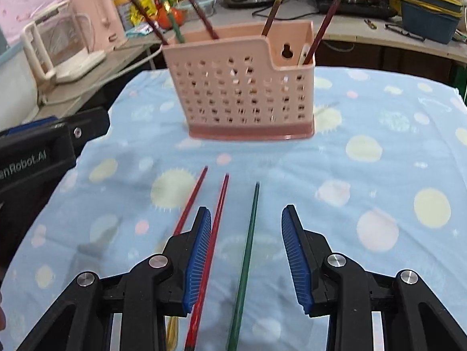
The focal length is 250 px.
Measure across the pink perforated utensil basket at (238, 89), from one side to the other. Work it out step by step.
Actual size: about 16.1 cm
Edge pixels: (237, 24), (243, 140)
Size in pixels = sqrt((243 - 237)^2 + (140 - 24)^2) = 116 px
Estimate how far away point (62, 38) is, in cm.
47.3
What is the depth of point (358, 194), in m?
0.257
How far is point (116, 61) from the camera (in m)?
0.556
